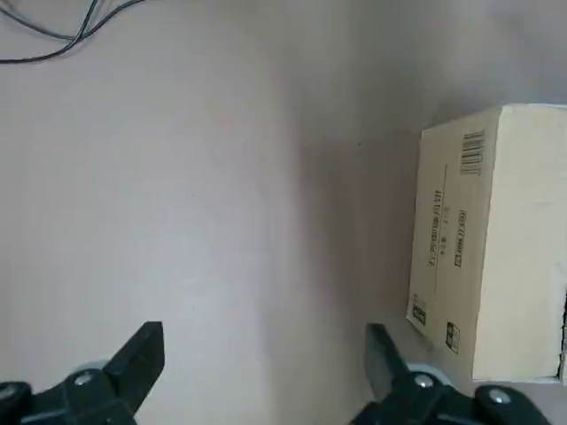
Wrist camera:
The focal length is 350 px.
Euclidean distance, fingertips → the box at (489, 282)? Write numbers in words.
Answer: fifteen inches
